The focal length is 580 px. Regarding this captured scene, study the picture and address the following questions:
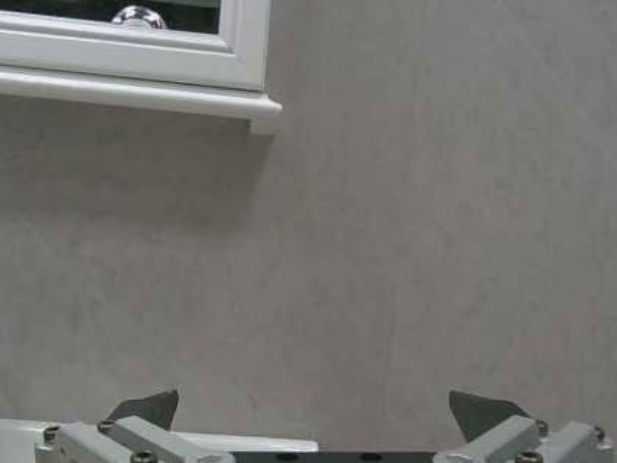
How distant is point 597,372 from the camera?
2.326 ft

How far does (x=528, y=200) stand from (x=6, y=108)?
61.0 cm

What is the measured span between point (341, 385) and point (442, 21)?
441 millimetres

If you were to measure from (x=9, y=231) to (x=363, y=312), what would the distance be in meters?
0.418

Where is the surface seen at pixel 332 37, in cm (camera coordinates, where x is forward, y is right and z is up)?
(66.6, 2.7, 22.0)

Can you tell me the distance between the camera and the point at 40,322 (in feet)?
2.106

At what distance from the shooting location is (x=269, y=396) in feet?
2.197

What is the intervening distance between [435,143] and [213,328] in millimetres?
337

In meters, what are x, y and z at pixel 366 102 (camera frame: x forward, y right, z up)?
(0.672, 0.066, 0.148)

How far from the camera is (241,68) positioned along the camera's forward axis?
0.548 metres

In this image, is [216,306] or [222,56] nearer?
[222,56]

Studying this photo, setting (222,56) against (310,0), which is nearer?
(222,56)

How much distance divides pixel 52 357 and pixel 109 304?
0.301 feet

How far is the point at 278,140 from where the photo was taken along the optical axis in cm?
66.3

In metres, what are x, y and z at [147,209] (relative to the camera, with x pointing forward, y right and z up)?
(0.651, -0.183, 0.025)

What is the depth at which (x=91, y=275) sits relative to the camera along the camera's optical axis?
646mm

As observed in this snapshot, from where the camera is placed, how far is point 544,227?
2.289 feet

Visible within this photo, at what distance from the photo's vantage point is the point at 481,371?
694 mm

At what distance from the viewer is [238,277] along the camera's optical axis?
2.173 ft

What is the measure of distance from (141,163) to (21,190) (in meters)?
0.139
